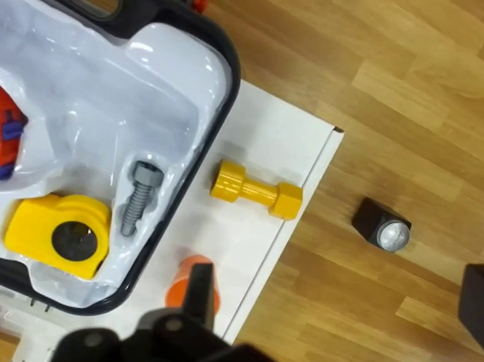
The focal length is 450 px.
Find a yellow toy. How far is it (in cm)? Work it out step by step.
Location: (57, 229)
Opposite edges: (48, 264), (75, 195)
Apparent size = √((75 - 48)² + (264 - 195)²) = 74 px
True size ≈ 5.2 cm
Distance = focal length · true size / apparent size = 450 · 5.2 / 74 = 31.6 cm
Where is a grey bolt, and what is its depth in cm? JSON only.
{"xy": [148, 177], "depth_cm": 29.7}
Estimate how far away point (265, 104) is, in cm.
34.0
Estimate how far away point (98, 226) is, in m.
0.31
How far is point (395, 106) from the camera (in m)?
0.47
